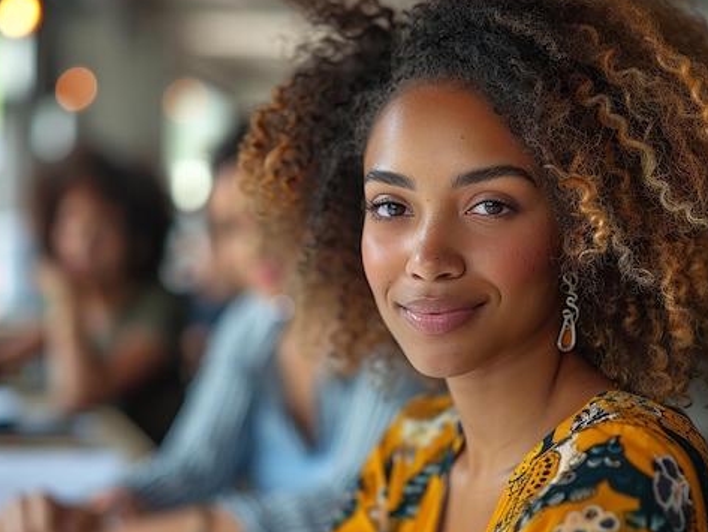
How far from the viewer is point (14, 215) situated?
8700mm

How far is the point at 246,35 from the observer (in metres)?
12.4

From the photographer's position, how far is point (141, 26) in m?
11.3

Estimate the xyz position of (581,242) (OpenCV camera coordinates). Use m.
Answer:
(0.24, -0.03, 1.17)

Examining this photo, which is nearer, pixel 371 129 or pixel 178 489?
pixel 371 129

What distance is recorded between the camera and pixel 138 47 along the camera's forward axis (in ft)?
36.9

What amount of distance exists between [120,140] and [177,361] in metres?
7.52

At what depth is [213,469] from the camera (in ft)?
8.21

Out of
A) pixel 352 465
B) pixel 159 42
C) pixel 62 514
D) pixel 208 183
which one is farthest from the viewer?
pixel 159 42

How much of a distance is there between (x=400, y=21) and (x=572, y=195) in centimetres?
39

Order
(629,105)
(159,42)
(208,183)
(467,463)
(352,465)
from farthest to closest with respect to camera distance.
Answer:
(159,42), (208,183), (352,465), (467,463), (629,105)

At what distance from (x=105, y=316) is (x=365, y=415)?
1639 mm

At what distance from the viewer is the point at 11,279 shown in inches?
327

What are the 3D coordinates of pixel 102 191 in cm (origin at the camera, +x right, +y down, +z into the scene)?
(-82, -24, 367)

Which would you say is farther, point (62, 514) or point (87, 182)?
point (87, 182)

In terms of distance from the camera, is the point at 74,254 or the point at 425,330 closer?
the point at 425,330

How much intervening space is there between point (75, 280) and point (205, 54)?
34.2ft

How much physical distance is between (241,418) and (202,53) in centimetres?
1145

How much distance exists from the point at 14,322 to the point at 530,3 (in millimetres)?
4597

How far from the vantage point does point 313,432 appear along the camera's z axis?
2431 millimetres

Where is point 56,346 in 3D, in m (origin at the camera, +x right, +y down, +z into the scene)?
(-0.96, 0.26, 3.62)

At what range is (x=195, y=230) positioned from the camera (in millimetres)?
11588

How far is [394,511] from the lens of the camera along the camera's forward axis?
4.73ft
